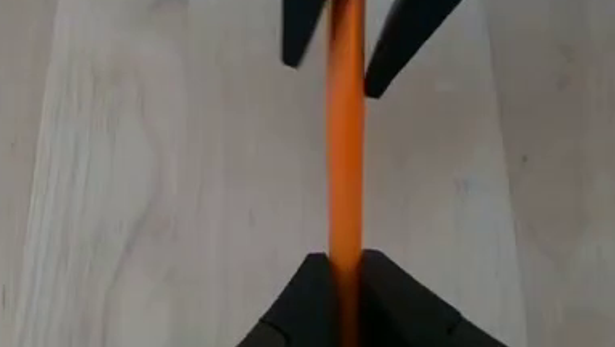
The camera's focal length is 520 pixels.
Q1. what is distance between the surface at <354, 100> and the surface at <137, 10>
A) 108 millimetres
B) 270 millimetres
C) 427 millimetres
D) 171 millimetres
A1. A) 108 millimetres

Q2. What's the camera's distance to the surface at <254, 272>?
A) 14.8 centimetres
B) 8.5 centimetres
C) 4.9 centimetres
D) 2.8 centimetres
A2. A) 14.8 centimetres

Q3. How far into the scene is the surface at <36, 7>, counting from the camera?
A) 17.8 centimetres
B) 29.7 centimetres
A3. A) 17.8 centimetres

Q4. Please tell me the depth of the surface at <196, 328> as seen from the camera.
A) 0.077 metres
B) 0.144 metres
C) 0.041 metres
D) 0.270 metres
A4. B) 0.144 metres

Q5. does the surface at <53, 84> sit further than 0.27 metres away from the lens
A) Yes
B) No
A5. B) No

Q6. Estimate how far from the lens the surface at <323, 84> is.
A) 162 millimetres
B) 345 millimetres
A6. A) 162 millimetres

